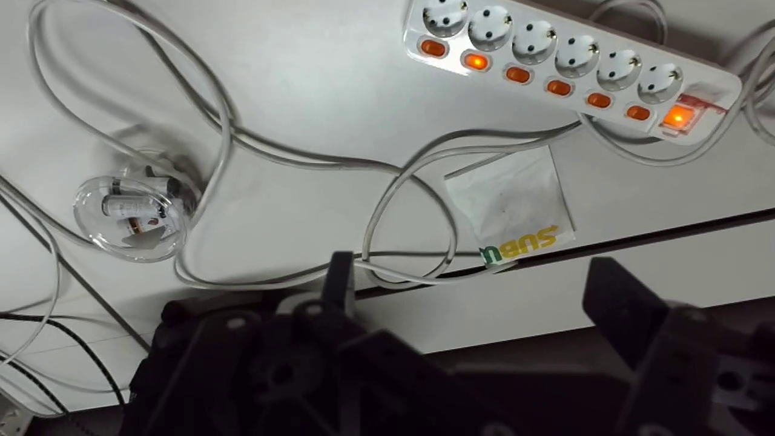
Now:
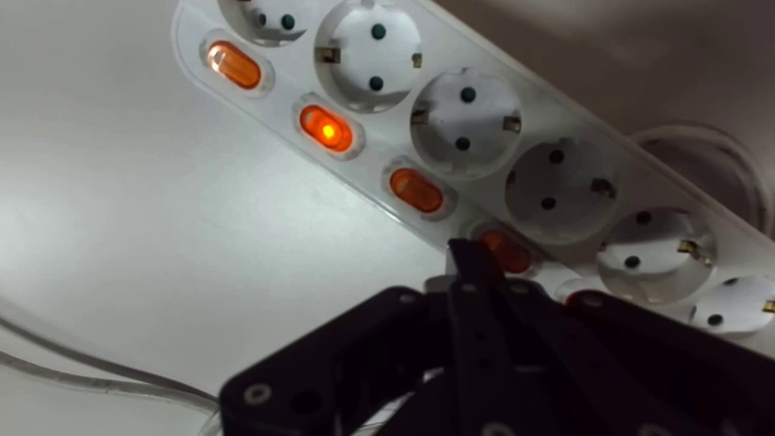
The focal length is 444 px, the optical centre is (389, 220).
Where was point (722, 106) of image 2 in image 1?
out of view
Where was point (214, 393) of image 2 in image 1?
[394, 162]
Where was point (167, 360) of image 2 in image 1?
[368, 148]
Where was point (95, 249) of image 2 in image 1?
[330, 90]
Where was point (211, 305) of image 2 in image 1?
[393, 111]
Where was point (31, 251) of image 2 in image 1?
[293, 97]
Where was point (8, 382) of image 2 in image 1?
[276, 178]
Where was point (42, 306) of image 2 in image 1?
[298, 129]
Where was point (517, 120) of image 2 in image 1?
out of view
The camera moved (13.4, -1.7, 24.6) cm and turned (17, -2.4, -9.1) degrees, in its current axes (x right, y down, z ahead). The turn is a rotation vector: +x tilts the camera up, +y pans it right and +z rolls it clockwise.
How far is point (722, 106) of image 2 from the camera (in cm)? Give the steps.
In image 1: out of view, so can't triangulate
Depth by eye ≈ 18.9 cm
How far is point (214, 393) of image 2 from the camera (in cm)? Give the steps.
In image 1: (394, 162)
Lens distortion: small
Corrected for the turn = (394, 162) rotated by (-17, 2.4, 9.1) degrees = (411, 297)
Disparity in x = 411 − 214 = 197 px
Pixels from centre = 411 − 389 = 22 px
Depth = (focal length × move right − pixels from centre × move ahead) / disparity = (444 × 13.4 − 22 × 24.6) / 197 = (5949.6 − 541.2) / 197 = 5408.4 / 197 = 27.5 cm
